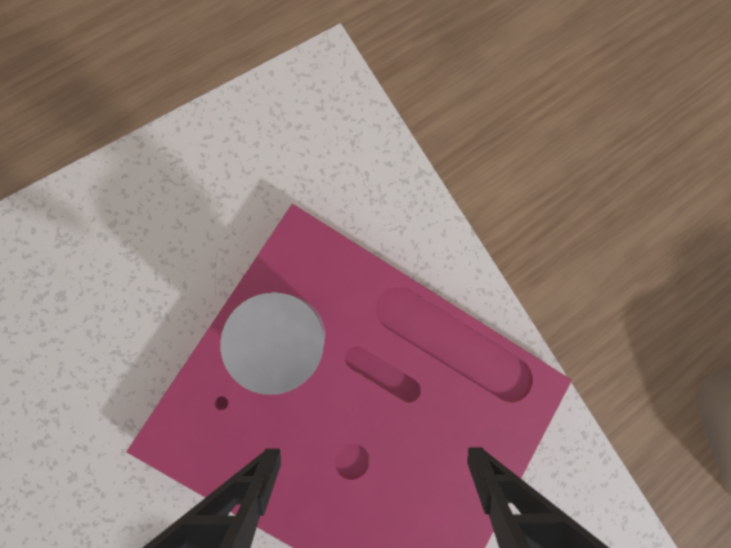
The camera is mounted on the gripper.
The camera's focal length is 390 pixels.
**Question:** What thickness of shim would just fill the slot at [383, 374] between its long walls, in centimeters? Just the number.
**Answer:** 1.3

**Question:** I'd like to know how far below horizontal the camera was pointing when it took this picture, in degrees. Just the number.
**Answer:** 83

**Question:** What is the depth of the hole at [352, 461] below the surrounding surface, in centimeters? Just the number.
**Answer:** 0.4

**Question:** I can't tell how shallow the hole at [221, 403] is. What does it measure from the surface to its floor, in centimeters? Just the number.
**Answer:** 0.6

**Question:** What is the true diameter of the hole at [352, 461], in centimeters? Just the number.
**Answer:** 1.8

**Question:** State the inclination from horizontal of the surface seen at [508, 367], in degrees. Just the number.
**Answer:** 0

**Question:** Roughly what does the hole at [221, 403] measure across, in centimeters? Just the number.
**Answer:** 0.7

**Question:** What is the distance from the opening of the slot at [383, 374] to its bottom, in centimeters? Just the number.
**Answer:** 0.6

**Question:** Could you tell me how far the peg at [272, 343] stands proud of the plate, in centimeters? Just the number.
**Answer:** 4.3

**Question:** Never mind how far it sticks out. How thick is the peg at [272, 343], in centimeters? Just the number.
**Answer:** 4.2

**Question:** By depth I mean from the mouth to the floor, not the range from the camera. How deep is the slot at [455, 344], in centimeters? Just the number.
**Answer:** 0.4

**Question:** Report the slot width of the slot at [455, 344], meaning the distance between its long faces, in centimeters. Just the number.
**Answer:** 2.5

